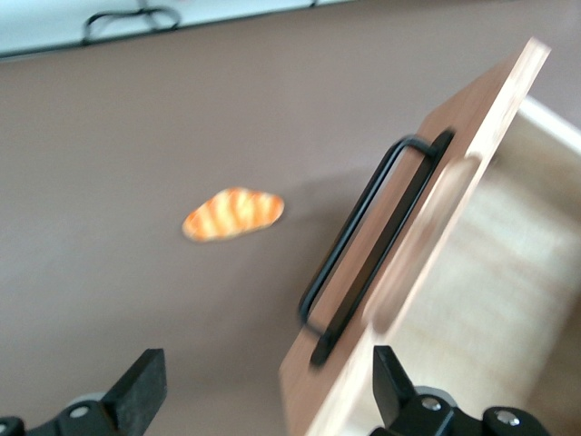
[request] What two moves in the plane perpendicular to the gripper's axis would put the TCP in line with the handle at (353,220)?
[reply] It's 5.7 cm right and 3.8 cm up.
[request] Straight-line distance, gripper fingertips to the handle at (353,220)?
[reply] Around 12.1 cm, I'd say.
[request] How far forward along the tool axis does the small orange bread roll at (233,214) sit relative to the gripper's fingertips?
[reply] The small orange bread roll at (233,214): 32.0 cm.
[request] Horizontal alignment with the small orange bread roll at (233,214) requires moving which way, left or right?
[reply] My answer: left.
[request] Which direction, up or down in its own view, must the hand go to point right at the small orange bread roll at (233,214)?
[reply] Nudge it up.
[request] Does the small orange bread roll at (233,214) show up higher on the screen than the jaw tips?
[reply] Yes.
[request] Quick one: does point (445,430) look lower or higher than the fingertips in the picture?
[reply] In the picture, point (445,430) appears lower than the fingertips.
